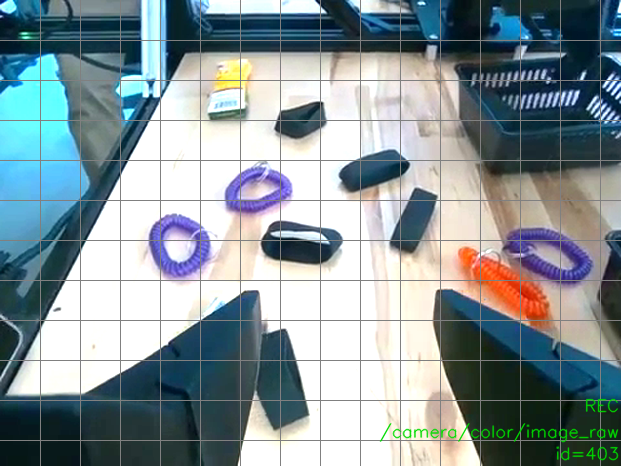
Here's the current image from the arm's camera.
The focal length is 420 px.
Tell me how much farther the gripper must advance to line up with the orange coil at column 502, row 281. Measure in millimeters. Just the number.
151
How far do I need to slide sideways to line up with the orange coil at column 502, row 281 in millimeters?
112 right
